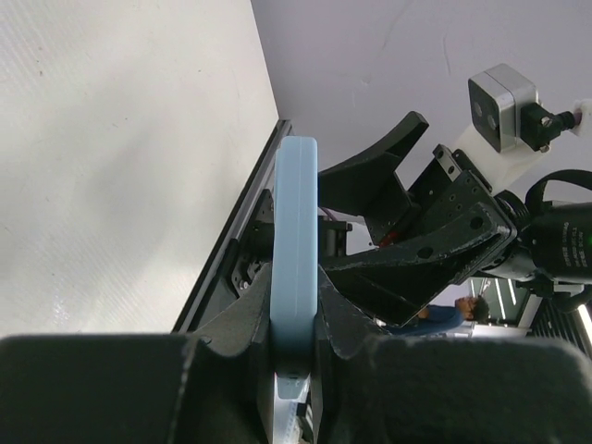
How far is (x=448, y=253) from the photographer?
21.0 cm

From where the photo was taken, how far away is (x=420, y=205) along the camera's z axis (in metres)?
0.287

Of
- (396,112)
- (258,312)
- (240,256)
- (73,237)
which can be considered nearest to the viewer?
(258,312)

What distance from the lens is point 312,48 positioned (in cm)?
64.7

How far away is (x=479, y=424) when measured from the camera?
30mm

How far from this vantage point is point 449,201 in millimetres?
251

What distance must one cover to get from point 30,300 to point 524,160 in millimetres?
332

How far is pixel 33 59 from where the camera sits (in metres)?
0.234

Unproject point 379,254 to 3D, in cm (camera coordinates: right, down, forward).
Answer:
(5.1, 1.7, 22.7)

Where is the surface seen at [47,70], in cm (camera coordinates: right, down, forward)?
(-17.1, -10.7, 24.4)

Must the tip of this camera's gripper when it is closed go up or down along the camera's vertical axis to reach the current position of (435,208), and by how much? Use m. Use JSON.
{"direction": "up", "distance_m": 0.031}

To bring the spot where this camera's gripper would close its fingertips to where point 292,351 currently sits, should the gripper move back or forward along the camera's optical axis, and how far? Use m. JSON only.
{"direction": "back", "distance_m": 0.053}

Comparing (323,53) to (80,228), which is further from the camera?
(323,53)

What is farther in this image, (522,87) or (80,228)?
(80,228)

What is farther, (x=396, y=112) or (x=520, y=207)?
(x=396, y=112)

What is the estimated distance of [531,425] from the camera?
30 mm

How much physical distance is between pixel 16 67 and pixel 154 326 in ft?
0.783

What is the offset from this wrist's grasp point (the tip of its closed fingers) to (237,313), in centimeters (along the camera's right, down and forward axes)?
(-1.4, 0.4, -5.8)

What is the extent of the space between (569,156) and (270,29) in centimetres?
60.2

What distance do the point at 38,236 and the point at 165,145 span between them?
0.526 ft

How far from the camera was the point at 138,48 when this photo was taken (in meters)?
0.327

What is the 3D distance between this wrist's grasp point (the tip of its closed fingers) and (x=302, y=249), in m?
0.050

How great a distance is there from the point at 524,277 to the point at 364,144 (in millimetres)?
515

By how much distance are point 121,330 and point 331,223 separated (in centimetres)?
29.6

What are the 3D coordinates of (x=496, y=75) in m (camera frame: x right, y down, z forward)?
(0.126, -0.097, 0.229)

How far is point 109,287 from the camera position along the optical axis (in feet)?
0.982

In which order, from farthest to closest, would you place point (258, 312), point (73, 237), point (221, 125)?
point (221, 125), point (73, 237), point (258, 312)
